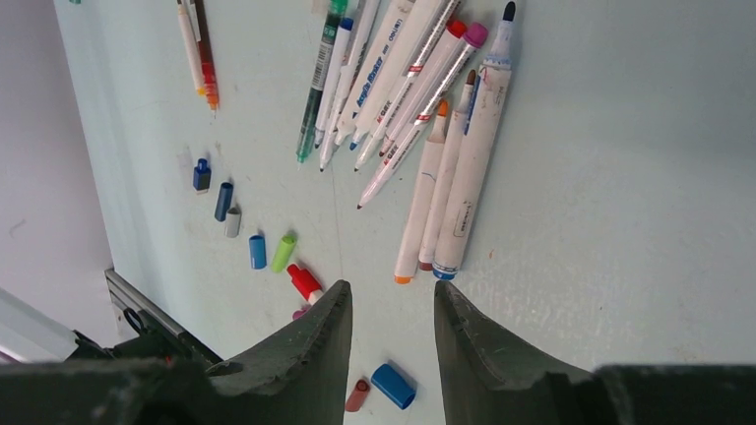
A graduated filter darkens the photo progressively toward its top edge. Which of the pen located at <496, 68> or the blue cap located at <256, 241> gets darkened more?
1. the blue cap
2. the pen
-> 2
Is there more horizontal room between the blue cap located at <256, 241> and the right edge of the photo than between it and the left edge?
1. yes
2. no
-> 1
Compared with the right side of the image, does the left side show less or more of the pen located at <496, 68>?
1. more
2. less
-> 2
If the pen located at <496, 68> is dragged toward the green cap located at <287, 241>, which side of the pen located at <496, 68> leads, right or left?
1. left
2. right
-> 1
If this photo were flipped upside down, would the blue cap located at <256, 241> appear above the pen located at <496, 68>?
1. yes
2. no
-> 1
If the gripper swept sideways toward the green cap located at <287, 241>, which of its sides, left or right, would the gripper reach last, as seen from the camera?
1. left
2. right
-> 1
